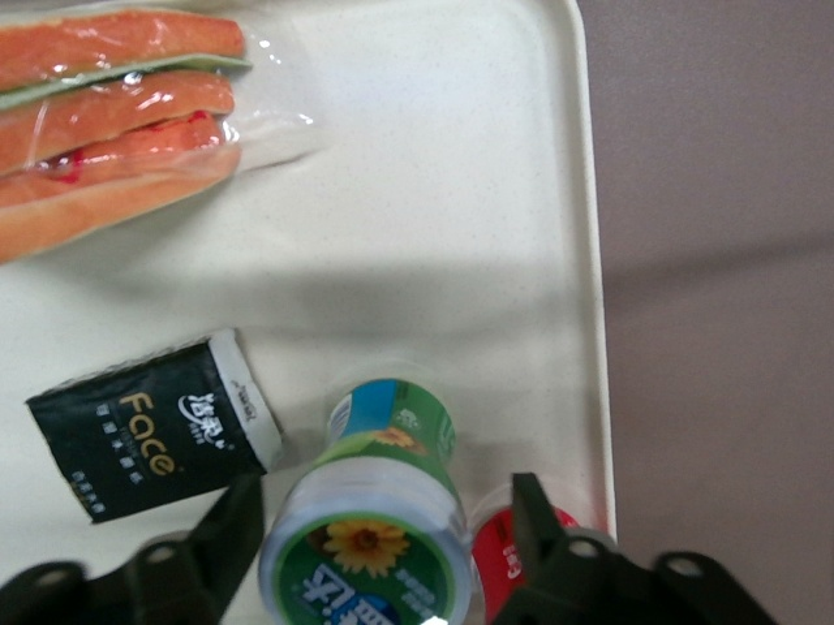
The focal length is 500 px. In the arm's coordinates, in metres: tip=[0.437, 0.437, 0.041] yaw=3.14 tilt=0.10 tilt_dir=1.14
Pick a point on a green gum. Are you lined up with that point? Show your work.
Green gum: pixel (379, 522)
Where the gripper would land: (391, 485)
Gap right in the picture ≈ 0.001 m
Gap up in the picture ≈ 0.009 m, after correcting for the viewing angle (in raw pixels, the point is below the landing spot)
Picture right, in the arm's axes = (cos(yaw), sin(yaw)) = (cos(3.14), sin(3.14)) = (-1.000, 0.002)
Picture up, in the arm's axes = (-sin(yaw), cos(yaw)) = (-0.002, -1.000)
Move = gap right × picture right + gap up × picture up = 0.001 × (-1.000, 0.002) + 0.009 × (-0.002, -1.000) = (-0.001, -0.009) m
Target = tip + move = (0.437, 0.437) + (-0.001, -0.009) = (0.436, 0.428) m
Distance to move = √((-0.001)² + (-0.009)²) = 0.009 m
Lined up (within 0.02 m)? 0.009 < 0.02, so yes
